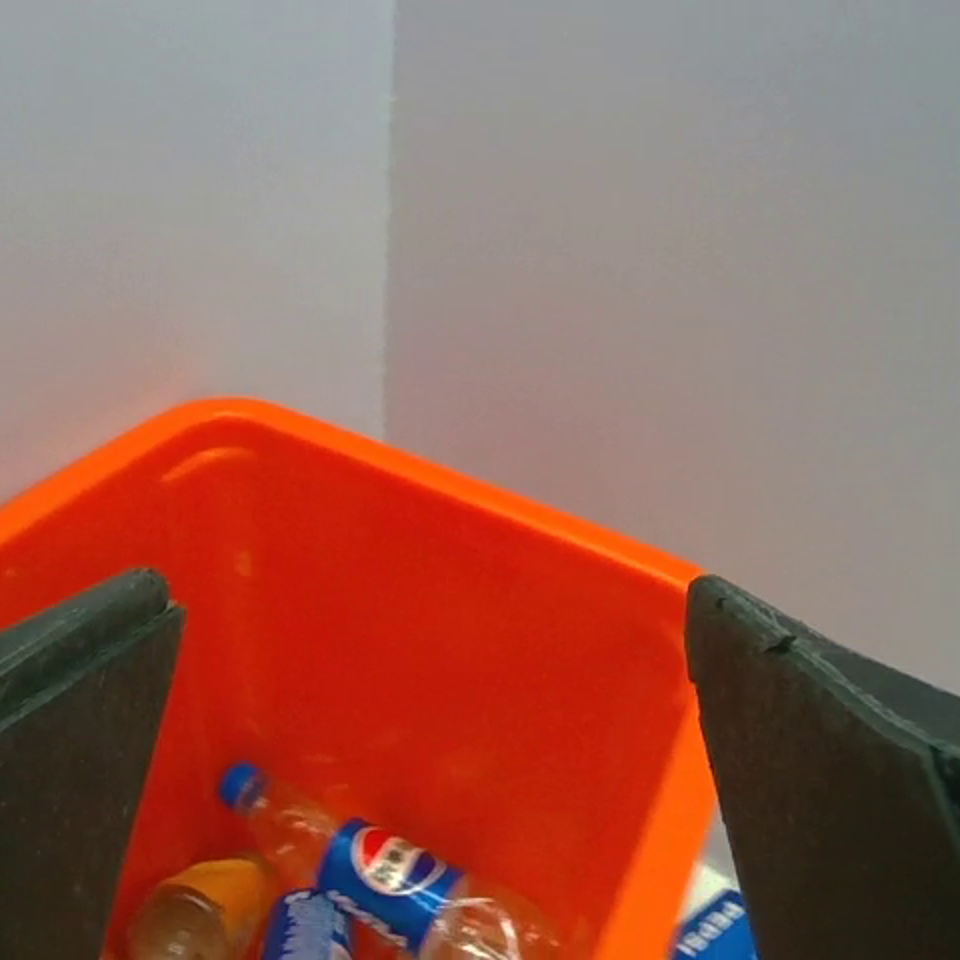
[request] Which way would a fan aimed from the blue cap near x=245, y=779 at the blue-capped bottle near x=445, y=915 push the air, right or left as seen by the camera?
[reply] right
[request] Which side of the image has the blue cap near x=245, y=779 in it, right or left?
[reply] left
